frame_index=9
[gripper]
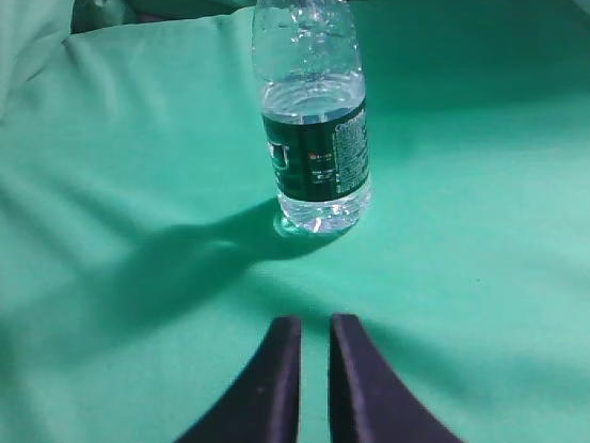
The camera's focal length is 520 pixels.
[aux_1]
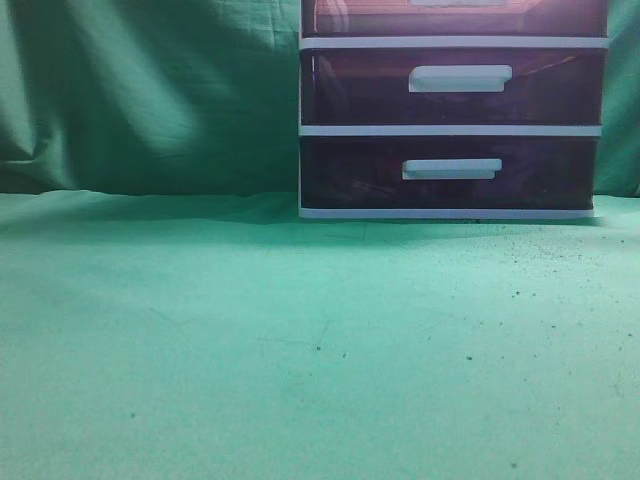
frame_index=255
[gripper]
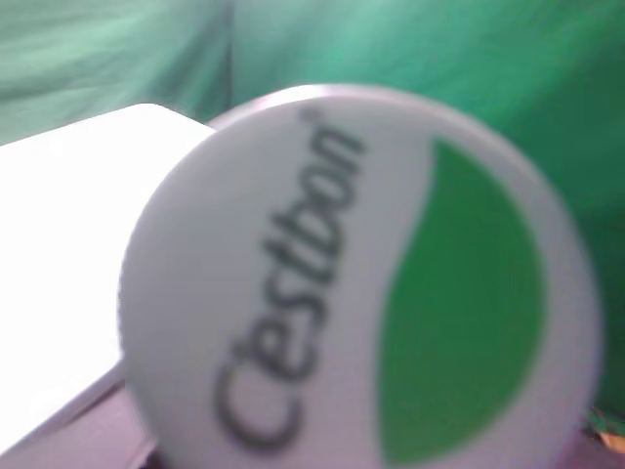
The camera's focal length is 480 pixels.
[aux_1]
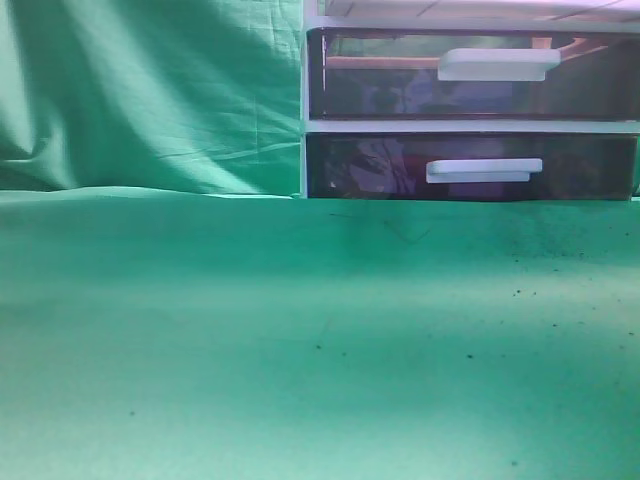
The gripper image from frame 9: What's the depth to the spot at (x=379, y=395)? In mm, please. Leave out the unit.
83
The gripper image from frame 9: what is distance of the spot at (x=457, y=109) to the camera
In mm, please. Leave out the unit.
423
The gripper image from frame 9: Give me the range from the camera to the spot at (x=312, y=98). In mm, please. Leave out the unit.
263
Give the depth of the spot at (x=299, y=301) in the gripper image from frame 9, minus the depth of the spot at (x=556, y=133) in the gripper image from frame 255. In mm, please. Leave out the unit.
-270
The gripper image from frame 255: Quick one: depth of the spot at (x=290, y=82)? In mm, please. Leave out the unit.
748
